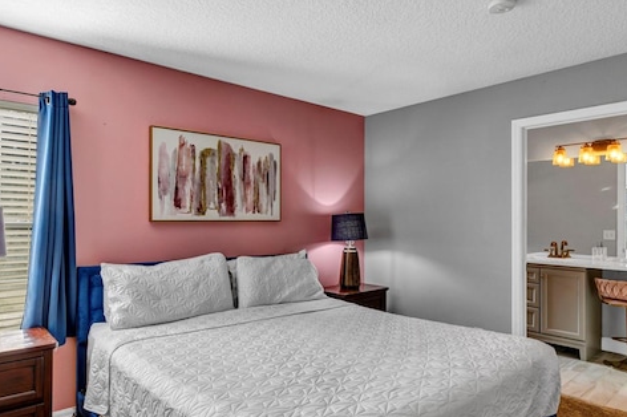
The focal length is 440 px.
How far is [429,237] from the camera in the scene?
13.9ft

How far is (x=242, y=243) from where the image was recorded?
3718mm

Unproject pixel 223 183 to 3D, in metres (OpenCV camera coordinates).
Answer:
(-0.74, -0.20, 3.56)

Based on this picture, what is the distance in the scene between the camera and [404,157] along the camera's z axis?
4466mm

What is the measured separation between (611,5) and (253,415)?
270cm

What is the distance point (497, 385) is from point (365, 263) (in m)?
2.94

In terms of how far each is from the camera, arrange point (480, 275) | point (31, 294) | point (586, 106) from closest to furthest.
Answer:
point (31, 294) → point (586, 106) → point (480, 275)

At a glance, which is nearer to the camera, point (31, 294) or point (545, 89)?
point (31, 294)

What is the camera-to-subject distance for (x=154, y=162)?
318 centimetres

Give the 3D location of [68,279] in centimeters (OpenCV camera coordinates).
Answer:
(-156, 45, 269)

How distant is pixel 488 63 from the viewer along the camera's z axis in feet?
10.7

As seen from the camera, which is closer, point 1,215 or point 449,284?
point 1,215

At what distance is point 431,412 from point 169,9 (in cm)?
234

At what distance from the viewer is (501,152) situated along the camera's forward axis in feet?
12.3

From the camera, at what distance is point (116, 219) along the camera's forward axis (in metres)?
2.99

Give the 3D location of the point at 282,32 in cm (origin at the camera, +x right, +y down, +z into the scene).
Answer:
(-20, -108, 270)

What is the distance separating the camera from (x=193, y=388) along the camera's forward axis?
1.69 meters

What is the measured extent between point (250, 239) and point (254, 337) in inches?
58.1

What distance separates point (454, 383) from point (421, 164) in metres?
2.82

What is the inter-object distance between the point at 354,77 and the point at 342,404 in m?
2.67

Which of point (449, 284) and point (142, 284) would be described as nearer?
point (142, 284)

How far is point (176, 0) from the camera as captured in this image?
2.28m

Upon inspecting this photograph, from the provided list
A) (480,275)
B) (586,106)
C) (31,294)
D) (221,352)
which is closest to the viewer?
(221,352)
